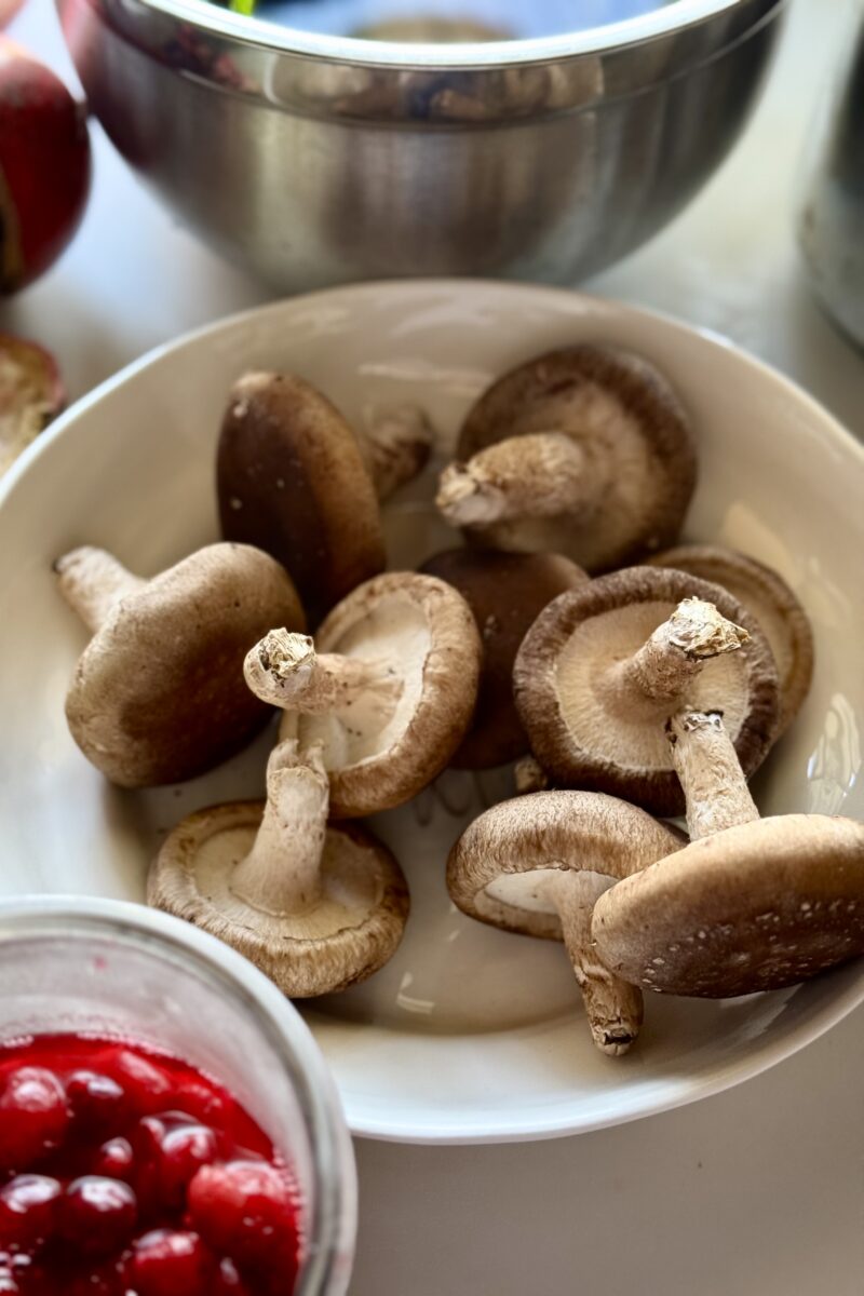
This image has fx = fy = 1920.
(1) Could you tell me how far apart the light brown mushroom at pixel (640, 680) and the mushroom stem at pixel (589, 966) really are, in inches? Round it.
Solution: 2 in
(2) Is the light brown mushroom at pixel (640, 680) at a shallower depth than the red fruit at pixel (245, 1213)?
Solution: no
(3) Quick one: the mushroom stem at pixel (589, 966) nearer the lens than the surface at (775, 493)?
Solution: yes
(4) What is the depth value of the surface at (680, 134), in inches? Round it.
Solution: 16 in
